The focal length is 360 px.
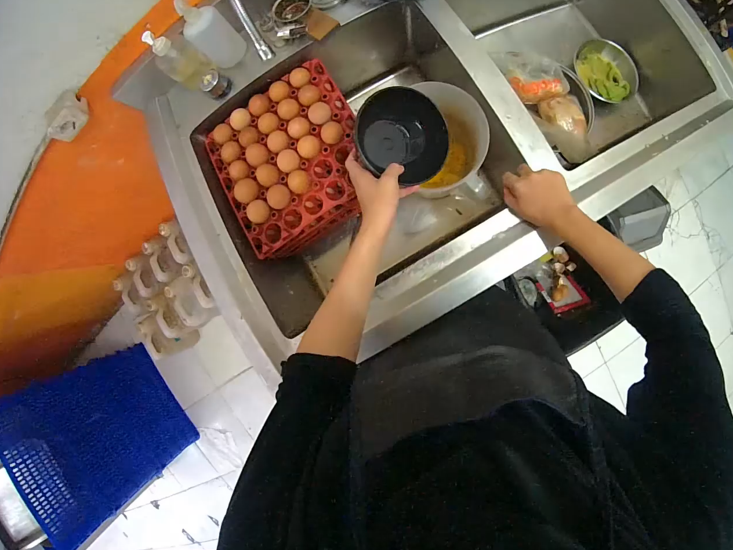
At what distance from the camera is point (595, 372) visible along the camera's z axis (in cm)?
125.7

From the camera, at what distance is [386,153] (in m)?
0.524

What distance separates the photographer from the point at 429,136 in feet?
1.669

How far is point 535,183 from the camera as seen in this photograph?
0.449m

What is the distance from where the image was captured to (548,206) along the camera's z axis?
43.9 cm

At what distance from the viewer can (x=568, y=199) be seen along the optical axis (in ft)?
1.434

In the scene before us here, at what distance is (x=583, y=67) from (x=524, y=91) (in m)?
0.290

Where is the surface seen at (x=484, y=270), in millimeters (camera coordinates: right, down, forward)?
(178, -6, 520)

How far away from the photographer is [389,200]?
17.95 inches

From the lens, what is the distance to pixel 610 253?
0.367 meters

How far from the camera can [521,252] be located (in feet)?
1.665

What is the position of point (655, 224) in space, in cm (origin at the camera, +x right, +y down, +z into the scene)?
(113.2, -20.5, 106.4)

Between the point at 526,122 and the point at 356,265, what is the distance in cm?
36.0

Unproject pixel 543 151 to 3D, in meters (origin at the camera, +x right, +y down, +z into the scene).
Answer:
(0.279, -0.202, 0.500)

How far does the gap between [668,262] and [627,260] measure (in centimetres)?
132.5

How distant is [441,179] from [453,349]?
48.1 cm
